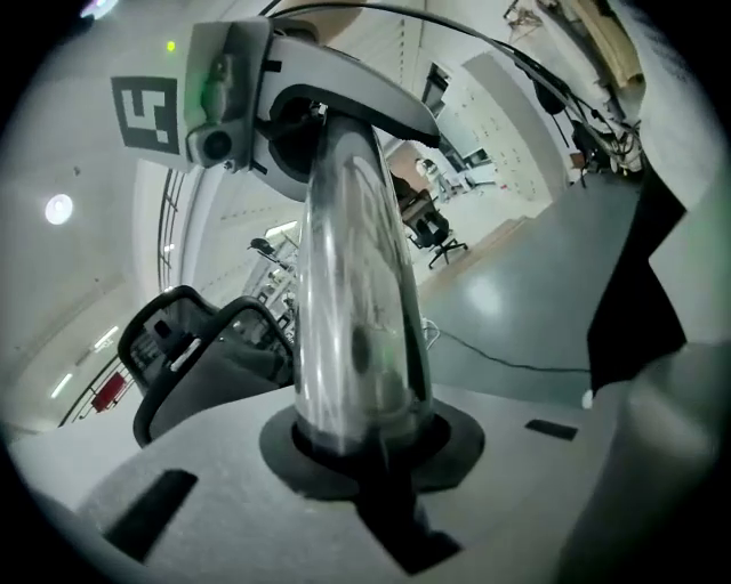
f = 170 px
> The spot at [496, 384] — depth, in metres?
Estimated at 0.685 metres.
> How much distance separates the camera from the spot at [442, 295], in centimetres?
I'd estimate 153.2 centimetres.
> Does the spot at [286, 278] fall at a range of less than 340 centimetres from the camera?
yes
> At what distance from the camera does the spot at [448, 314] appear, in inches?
That's 51.7 inches.
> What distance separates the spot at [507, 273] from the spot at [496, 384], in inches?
It comes to 33.7 inches.
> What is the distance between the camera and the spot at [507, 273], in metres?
Around 1.104 metres.
